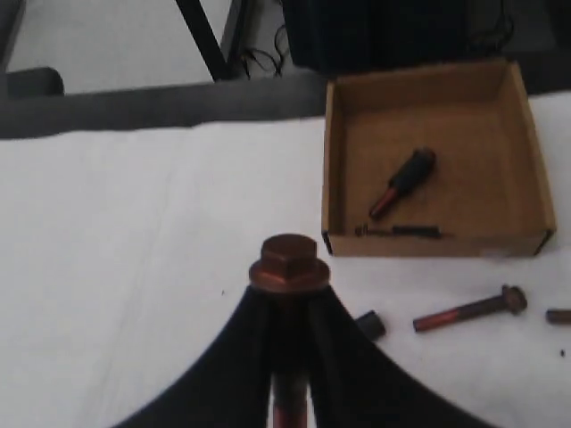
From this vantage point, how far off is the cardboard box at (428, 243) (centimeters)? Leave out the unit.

29.2

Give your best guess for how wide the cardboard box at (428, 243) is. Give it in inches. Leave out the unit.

5.7

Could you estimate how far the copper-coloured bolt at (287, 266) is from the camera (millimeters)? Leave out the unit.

100

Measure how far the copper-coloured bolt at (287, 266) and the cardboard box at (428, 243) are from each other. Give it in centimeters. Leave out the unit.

21.5

